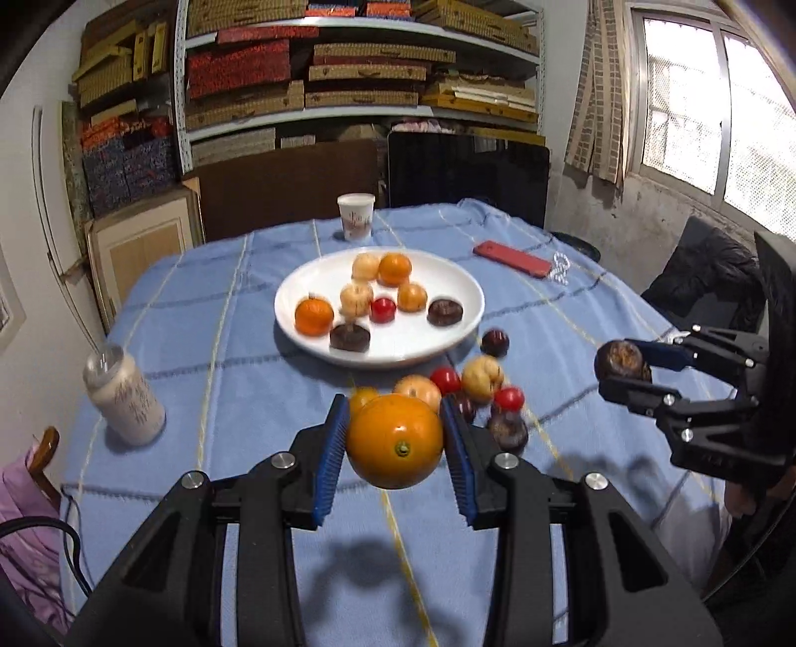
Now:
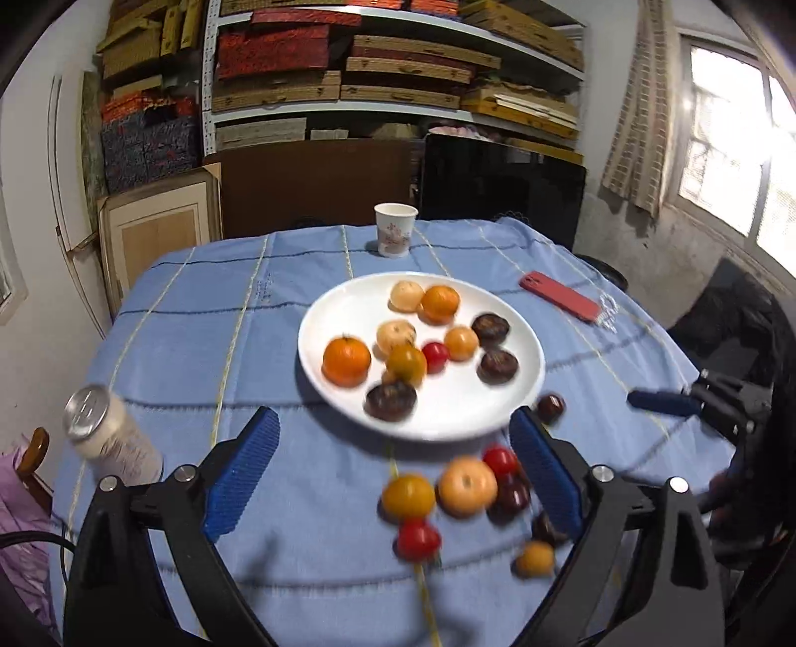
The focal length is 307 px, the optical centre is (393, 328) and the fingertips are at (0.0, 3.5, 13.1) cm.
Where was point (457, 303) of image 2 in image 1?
[409, 267]
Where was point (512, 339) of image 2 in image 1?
[457, 291]
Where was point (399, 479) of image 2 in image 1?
[356, 396]
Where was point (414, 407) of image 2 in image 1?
[369, 340]
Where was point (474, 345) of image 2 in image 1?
[423, 297]
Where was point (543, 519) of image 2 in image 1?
[491, 423]
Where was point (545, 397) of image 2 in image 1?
[489, 332]
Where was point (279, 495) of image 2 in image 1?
[259, 420]
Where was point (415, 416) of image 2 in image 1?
[371, 347]
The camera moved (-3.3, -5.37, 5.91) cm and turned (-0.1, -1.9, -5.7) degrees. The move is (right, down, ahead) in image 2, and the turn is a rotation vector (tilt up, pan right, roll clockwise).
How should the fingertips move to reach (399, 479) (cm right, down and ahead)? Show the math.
Same point in image 1: (356, 396)
Lens distortion: too large to triangulate
Estimated depth ≈ 19.2 cm
Right of the camera ≈ 0.4 cm
Down from the camera ≈ 10.3 cm
Offset = (right, down, depth) - fingertips = (0.4, 10.3, 19.2) - (0.0, 3.5, 13.1) = (0.4, 6.8, 6.1) cm
Between the fingers? no
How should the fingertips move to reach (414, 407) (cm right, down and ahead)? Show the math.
Same point in image 1: (369, 340)
Lens distortion: small
Without the rotation = (369, 340) rotated by (0.1, 1.9, 5.7) degrees = (378, 338)
Shift in y = 338 - 407 = -69 px
Pixels from centre = 338 - 328 = 10 px
Depth = (focal length × move down - pixels from centre × move ahead) / shift = (307 × (-5.37) - 10 × 5.91) / (-69) = (-1648.59 - 59.1) / (-69) = -1707.69 / (-69) = 24.7 cm
Right of the camera ≈ 1.7 cm
Down from the camera ≈ 6.6 cm
Offset = (right, down, depth) - fingertips = (1.7, 6.6, 24.7) - (0.0, 3.5, 13.1) = (1.7, 3.1, 11.6) cm
Between the fingers? no
